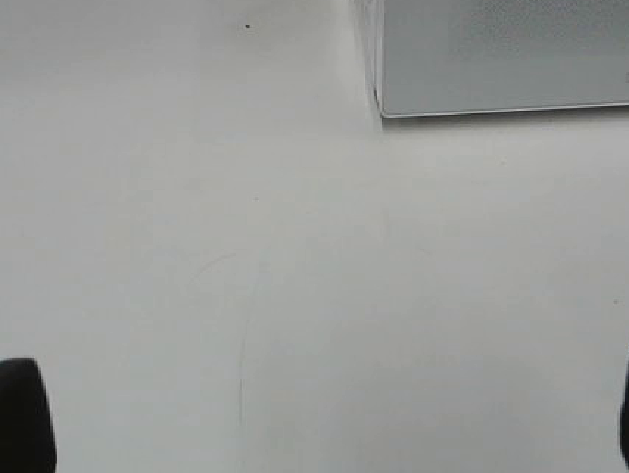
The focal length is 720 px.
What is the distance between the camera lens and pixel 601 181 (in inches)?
19.35

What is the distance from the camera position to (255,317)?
0.432m

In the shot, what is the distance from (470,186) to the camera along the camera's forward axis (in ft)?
1.627

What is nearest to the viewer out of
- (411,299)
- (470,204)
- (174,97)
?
(411,299)

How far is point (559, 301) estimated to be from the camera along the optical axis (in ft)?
1.406

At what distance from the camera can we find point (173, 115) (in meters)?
0.562

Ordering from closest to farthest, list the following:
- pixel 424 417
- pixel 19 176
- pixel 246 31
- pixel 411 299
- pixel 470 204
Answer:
pixel 424 417, pixel 411 299, pixel 470 204, pixel 19 176, pixel 246 31

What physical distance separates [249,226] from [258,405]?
0.434 feet

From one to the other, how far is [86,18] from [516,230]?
1.402 ft

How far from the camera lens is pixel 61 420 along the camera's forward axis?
395 millimetres

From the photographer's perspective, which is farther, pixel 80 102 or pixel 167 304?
pixel 80 102

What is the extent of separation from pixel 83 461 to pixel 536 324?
259 millimetres

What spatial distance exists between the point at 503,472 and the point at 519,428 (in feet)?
0.087

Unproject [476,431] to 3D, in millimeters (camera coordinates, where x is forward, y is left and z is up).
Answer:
(377, -85, -102)

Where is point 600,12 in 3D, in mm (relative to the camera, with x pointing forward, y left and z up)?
(465, -184, 144)

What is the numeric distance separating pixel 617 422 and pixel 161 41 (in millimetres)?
465

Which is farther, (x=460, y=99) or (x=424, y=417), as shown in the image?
(x=460, y=99)

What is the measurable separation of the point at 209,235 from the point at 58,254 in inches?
3.79

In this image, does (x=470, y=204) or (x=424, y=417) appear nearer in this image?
(x=424, y=417)

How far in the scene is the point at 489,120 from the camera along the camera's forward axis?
540 millimetres

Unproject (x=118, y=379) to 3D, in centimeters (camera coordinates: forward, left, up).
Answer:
(41.0, 10.9, -8.0)

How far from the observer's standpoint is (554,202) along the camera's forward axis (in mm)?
481

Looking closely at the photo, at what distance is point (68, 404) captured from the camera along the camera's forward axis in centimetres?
40.1
